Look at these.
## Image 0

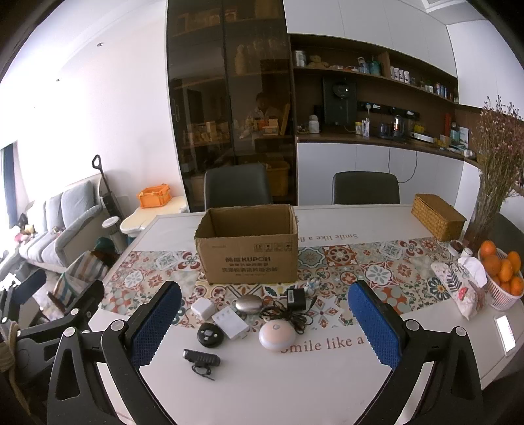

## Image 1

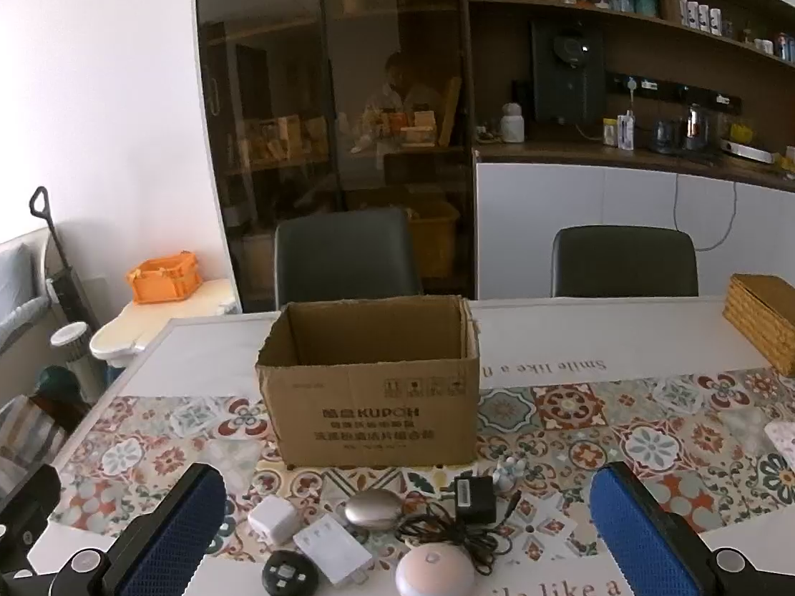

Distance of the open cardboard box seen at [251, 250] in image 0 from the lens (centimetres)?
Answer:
44 cm.
